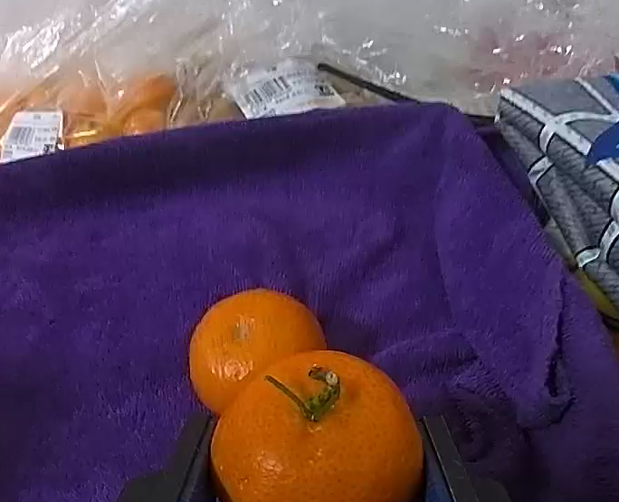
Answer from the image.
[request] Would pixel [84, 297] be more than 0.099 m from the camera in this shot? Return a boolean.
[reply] true
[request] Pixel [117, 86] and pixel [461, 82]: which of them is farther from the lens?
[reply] pixel [117, 86]
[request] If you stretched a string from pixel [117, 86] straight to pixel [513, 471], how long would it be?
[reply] approximately 0.297 m
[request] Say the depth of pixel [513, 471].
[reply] approximately 0.135 m
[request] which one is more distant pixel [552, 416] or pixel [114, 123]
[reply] pixel [114, 123]
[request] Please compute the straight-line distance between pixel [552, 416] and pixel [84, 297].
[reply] approximately 0.181 m
